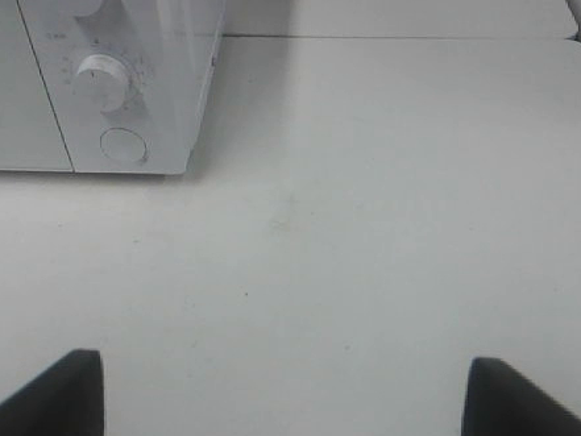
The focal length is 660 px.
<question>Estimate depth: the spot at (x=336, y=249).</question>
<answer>49.8 cm</answer>
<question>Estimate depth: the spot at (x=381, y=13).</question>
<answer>74.6 cm</answer>
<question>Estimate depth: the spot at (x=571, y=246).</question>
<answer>49.6 cm</answer>
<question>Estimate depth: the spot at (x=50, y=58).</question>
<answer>46.9 cm</answer>
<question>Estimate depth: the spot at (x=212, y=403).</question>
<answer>40.7 cm</answer>
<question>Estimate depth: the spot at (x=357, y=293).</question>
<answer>46.7 cm</answer>
